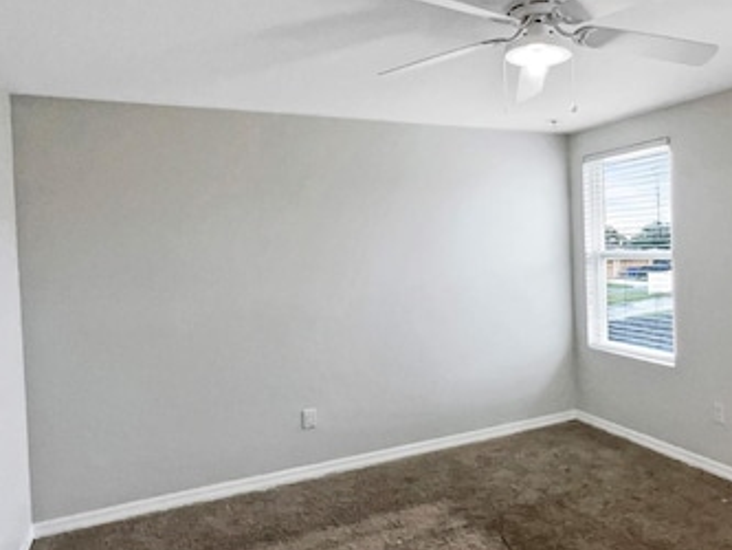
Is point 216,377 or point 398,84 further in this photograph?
point 216,377

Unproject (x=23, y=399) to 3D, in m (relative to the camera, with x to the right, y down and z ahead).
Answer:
(-1.69, 0.62, 3.41)

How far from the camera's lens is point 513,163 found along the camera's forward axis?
14.3ft

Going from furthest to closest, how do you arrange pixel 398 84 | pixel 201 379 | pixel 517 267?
1. pixel 517 267
2. pixel 201 379
3. pixel 398 84

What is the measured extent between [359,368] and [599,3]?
2.87 m

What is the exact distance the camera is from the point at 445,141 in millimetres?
4181

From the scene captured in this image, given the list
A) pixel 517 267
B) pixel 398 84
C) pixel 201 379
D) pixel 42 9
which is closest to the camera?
pixel 42 9

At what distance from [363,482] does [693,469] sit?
2.07 m

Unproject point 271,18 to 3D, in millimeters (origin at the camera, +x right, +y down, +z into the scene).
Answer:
(-330, -968, 2293)

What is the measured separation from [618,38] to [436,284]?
2.48 m

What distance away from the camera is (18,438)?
330 cm

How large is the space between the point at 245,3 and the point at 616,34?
1308mm

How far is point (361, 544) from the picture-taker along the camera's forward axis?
3010mm

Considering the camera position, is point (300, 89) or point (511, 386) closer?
point (300, 89)

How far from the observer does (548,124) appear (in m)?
4.13

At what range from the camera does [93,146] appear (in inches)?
140

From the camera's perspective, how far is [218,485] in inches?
150

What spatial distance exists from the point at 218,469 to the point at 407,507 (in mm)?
1192

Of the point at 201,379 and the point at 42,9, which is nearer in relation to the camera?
the point at 42,9

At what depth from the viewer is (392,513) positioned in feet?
10.9

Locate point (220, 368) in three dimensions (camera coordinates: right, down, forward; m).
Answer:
(-0.82, 0.55, 3.79)

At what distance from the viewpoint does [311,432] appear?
397cm

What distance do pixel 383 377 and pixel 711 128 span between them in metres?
2.66
